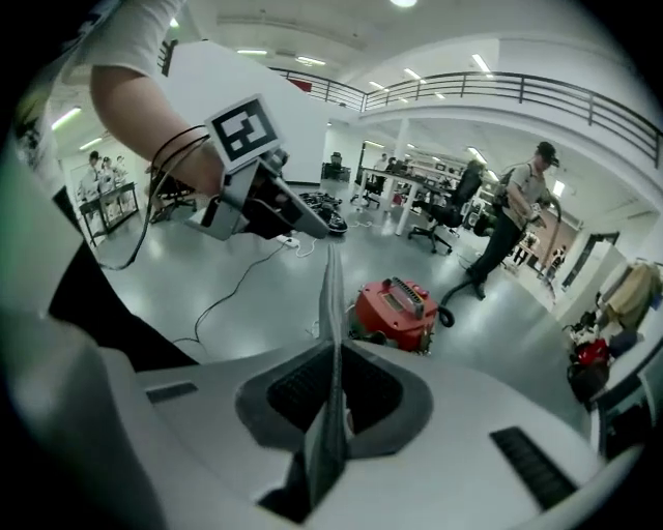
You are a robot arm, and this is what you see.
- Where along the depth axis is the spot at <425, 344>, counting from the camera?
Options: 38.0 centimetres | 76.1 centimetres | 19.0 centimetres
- 38.0 centimetres
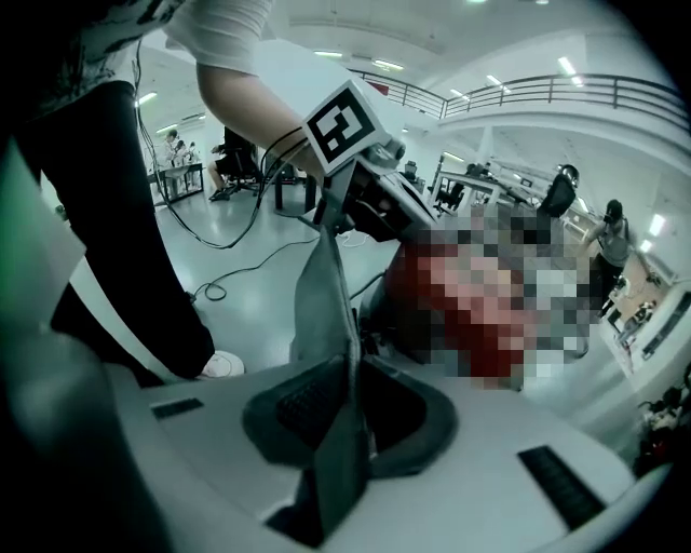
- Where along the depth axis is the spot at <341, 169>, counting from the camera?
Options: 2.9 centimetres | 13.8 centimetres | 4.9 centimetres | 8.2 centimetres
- 13.8 centimetres
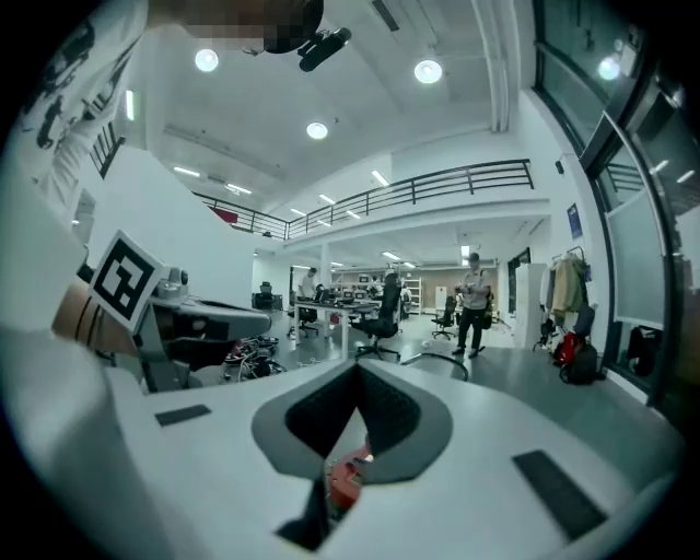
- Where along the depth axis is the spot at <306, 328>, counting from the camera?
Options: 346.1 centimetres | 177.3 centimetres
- 346.1 centimetres
